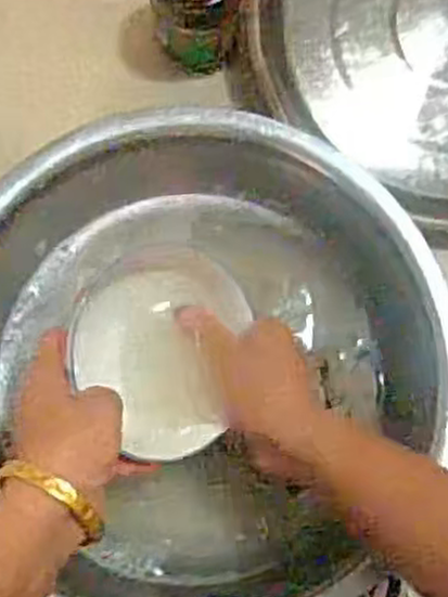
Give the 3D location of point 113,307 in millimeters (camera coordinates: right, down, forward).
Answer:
(-67, 6, 514)

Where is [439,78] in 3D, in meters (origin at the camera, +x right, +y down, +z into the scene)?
(0.171, -0.173, 0.668)

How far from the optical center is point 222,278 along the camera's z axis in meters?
0.511

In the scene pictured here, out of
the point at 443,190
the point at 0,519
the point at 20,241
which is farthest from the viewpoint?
the point at 443,190

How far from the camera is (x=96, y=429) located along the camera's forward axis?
0.420 meters

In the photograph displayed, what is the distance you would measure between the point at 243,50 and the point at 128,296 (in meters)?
0.231

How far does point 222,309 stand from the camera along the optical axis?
1.666 feet

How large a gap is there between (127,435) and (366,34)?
387 millimetres

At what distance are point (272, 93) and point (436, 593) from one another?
0.387 metres

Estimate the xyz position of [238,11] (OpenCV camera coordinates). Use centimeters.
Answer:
(1.1, -21.0, 63.0)

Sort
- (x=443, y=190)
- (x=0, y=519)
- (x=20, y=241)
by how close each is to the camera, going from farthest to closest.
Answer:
1. (x=443, y=190)
2. (x=20, y=241)
3. (x=0, y=519)

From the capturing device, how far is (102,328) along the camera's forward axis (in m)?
0.510

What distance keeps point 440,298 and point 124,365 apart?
210mm

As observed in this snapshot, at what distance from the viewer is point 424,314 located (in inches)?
21.69

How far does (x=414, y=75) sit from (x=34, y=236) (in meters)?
0.322

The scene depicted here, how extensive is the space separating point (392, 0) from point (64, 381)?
0.436 m

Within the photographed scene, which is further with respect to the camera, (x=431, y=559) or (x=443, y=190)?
(x=443, y=190)

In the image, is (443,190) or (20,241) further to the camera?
(443,190)

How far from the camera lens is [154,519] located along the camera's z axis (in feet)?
1.897

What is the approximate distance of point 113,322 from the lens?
0.511 metres

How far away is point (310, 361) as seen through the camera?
60.3cm

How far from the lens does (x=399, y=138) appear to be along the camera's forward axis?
26.52 inches
